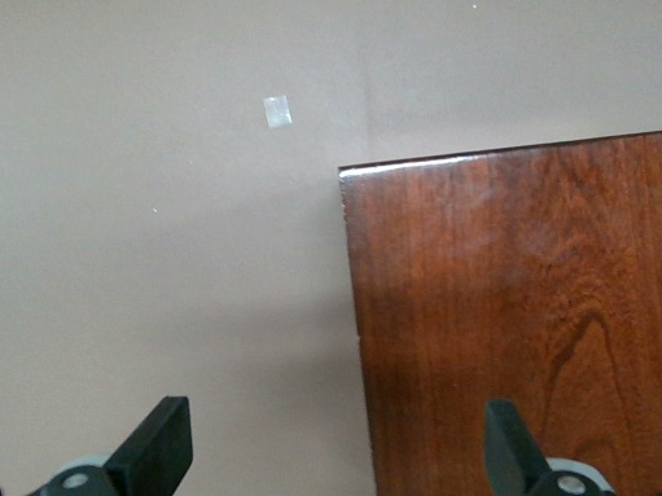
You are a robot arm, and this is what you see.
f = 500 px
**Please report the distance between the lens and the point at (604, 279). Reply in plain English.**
31.9 cm or so.

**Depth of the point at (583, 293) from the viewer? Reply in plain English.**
Depth: 32.1 cm.

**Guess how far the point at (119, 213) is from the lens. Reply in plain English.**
Close to 54.4 cm.

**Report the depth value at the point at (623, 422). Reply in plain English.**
About 33.0 cm.

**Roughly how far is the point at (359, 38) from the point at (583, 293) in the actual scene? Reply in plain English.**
Around 33.6 cm, point to point.

